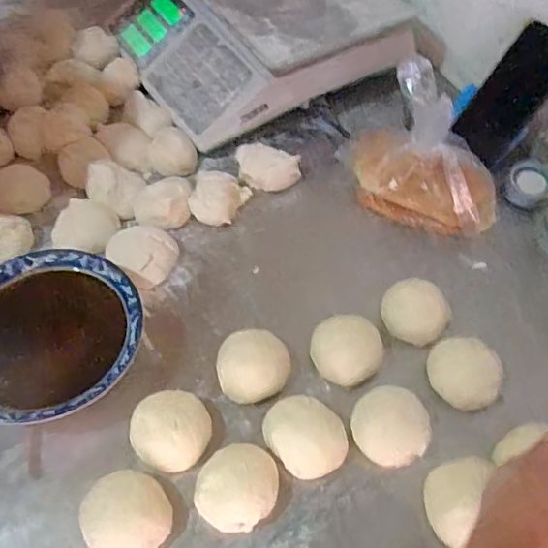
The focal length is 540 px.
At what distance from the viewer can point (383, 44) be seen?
2.365ft

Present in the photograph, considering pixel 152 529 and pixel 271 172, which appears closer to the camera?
pixel 152 529

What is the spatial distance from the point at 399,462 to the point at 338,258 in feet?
0.785

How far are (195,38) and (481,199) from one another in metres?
0.438

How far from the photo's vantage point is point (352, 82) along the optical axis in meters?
0.744

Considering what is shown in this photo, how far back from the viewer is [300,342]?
56.7 cm

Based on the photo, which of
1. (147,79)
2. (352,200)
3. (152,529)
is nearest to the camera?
(152,529)

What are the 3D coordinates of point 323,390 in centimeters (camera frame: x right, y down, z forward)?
(4.8, 11.3, 52.2)

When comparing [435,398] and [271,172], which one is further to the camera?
[271,172]

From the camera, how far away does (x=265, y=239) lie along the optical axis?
63.7cm

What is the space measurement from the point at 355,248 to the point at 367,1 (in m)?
0.373

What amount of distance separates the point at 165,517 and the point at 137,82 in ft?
1.863

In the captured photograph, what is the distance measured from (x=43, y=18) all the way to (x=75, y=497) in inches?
29.42

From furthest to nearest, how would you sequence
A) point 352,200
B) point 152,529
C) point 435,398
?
point 352,200 > point 435,398 > point 152,529

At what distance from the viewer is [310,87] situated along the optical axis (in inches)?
28.14

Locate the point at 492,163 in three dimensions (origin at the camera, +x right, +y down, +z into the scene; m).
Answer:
(0.280, -0.142, 0.693)

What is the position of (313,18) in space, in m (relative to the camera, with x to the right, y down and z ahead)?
(0.054, -0.350, 0.739)

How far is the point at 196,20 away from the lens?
29.45 inches

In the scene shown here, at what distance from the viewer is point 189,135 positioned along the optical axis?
696 millimetres

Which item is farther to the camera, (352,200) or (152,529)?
(352,200)

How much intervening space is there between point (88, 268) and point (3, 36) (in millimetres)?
524

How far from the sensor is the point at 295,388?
527 mm

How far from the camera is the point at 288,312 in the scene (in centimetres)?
58.3
